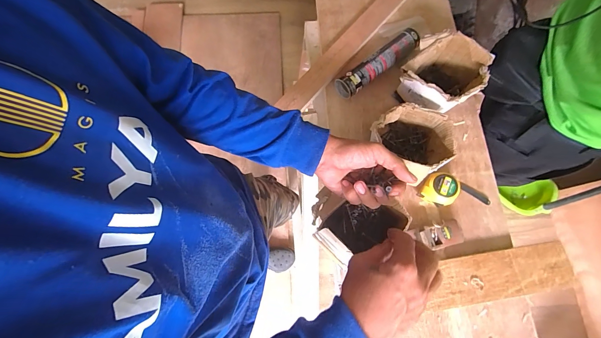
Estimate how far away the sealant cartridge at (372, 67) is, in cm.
62.6
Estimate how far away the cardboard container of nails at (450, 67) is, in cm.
57.2
